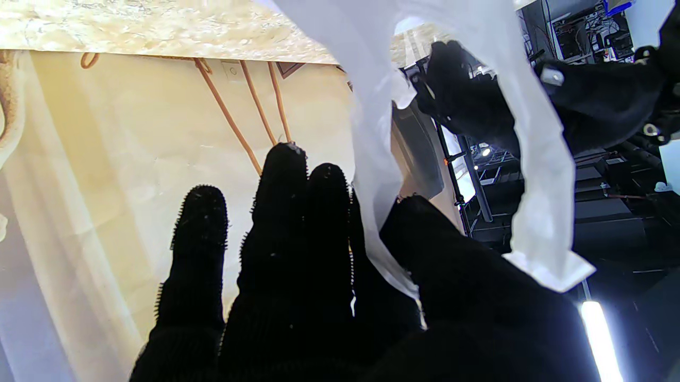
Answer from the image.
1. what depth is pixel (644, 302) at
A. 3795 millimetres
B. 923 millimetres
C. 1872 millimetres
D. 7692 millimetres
C. 1872 millimetres
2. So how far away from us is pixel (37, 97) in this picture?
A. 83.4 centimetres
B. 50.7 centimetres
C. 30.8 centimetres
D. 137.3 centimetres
C. 30.8 centimetres
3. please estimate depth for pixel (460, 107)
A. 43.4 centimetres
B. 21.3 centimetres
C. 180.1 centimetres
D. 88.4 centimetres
B. 21.3 centimetres
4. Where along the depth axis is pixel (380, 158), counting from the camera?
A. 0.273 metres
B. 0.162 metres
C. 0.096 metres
C. 0.096 metres
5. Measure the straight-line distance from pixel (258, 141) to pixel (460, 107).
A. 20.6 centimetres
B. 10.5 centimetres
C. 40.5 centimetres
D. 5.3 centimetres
C. 40.5 centimetres
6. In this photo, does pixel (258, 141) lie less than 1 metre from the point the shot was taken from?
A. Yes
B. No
A. Yes
